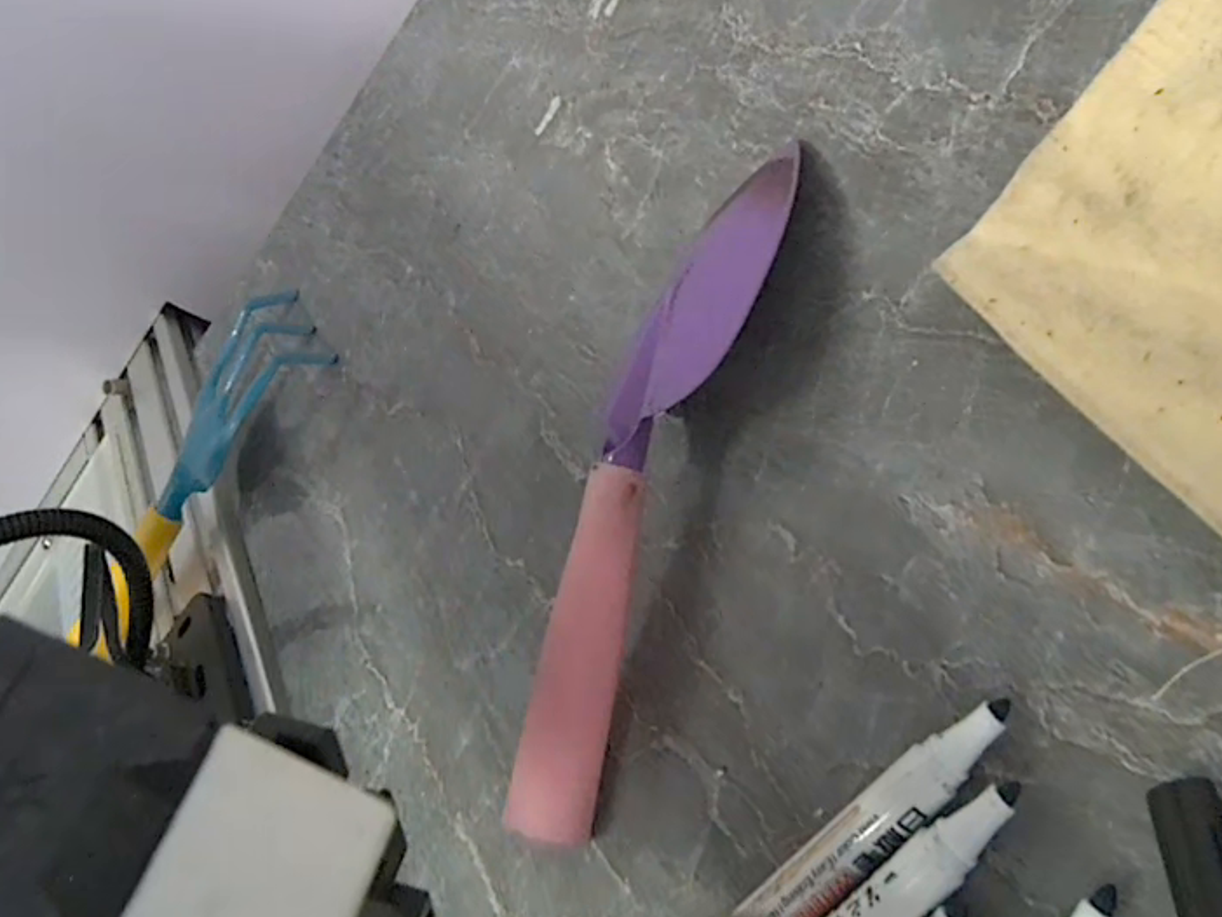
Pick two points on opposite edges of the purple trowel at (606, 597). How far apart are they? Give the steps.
Real size ≈ 19.0 cm
Endpoints: (528, 839), (738, 188)
Size in pixels = √((738 - 528)² + (839 - 188)²) = 684 px
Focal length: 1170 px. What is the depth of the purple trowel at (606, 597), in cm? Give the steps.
Depth = focal length × real size / size in pixels = 1170 × 19.0 / 684 = 32.5 cm
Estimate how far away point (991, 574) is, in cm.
28.0
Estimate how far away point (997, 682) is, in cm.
27.0
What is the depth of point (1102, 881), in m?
0.242
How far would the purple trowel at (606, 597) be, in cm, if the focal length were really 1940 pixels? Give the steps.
Depth = focal length × real size / size in pixels = 1940 × 19.0 / 684 = 53.9 cm
